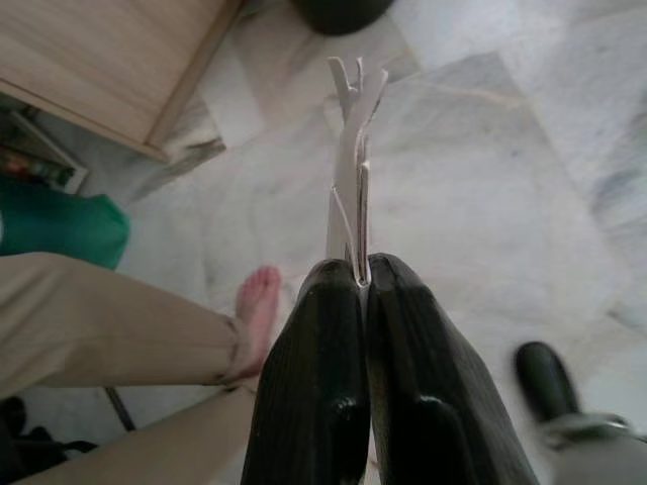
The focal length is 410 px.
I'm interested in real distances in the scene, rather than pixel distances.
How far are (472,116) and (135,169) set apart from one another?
2.499ft

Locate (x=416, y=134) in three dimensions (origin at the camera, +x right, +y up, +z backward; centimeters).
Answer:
(16.7, 19.7, -75.3)

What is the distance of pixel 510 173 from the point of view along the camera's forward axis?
68.1 centimetres

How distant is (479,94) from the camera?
28.51 inches

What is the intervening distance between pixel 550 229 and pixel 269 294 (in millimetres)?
497

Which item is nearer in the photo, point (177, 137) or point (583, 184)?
point (583, 184)

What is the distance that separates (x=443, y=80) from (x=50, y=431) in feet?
3.818

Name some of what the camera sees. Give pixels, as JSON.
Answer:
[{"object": "bin", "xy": [339, 9]}]

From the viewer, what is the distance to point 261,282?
0.810 m

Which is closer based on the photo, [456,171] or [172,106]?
[456,171]

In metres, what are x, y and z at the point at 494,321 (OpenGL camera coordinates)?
(0.269, -0.125, -0.651)

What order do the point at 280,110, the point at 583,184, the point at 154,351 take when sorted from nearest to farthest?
1. the point at 154,351
2. the point at 583,184
3. the point at 280,110

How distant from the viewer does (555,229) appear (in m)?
0.640

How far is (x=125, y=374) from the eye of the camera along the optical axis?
0.471 meters

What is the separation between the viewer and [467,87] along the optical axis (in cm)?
73.4

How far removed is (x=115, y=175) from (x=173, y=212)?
214 mm

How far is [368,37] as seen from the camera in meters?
0.835

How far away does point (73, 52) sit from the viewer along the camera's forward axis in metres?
0.676
